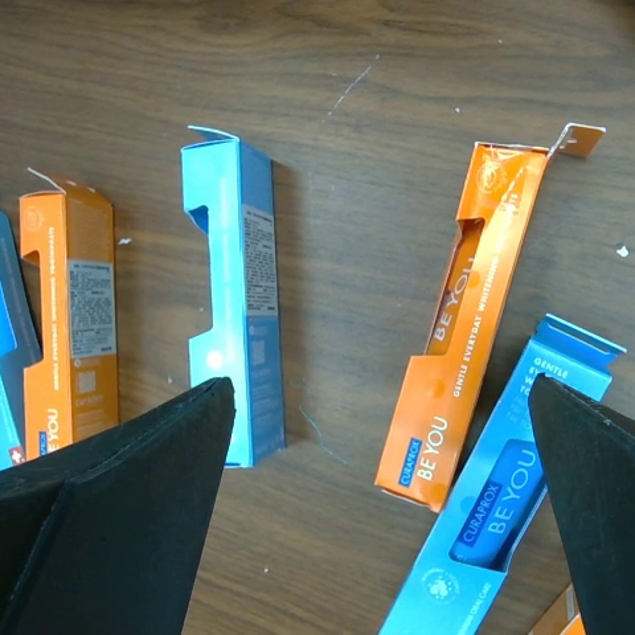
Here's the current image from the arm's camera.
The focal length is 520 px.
Compute the distance along the gripper's forward axis from the finger tips to the light blue carton at pixel 229,199. Answer: 4.9 in
Is the fingertip distance to the orange carton at pixel 443,380 shorter than 6 in? True or false? Answer: true
hmm, the light blue carton at pixel 229,199... left of my hand or right? Answer: left
